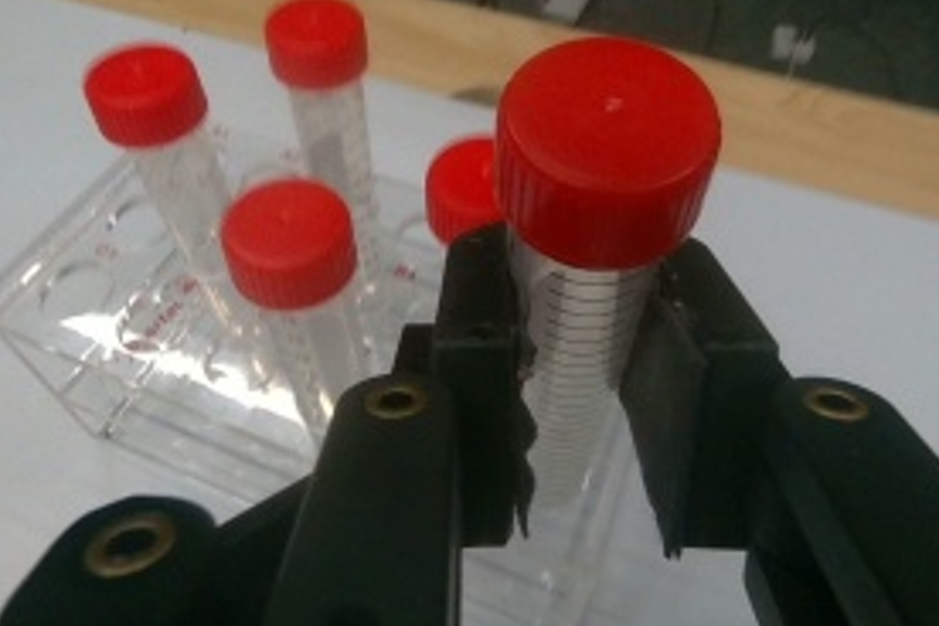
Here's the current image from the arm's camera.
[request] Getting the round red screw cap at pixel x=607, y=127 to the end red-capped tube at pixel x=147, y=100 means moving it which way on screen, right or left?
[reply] left
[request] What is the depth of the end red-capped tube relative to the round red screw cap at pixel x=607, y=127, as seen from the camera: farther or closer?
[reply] farther
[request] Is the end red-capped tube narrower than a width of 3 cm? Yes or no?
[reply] Yes.
